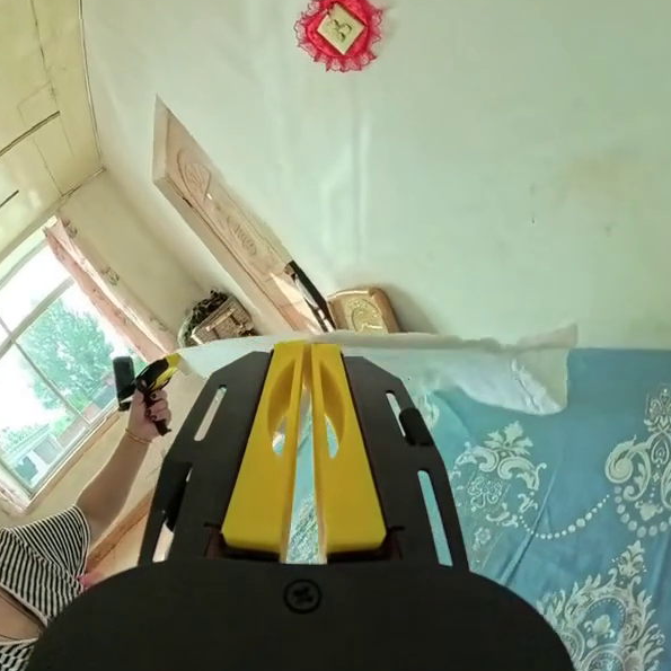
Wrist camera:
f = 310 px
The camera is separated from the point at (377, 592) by 4.3cm.
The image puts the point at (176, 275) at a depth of 350.5cm.
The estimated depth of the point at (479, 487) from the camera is 74.3cm.
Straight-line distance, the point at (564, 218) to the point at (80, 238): 424.2cm.
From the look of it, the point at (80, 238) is 284.4cm from the camera.
